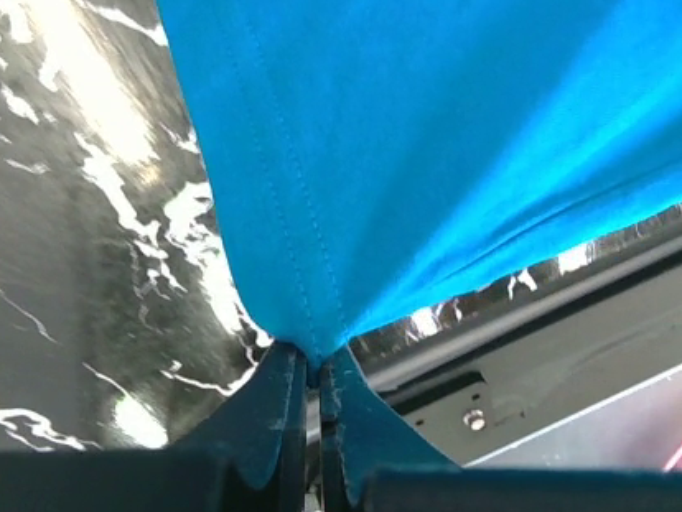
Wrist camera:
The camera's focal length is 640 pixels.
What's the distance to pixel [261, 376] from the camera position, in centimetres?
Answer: Roughly 11.0 centimetres.
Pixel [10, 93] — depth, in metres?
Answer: Maybe 0.216 metres.
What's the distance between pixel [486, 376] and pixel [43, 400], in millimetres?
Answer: It comes to 268 millimetres.
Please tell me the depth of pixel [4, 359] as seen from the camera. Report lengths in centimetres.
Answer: The depth is 28.6 centimetres.
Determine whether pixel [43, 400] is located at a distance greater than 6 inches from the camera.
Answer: Yes.
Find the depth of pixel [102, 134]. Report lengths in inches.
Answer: Looks like 9.3 inches.
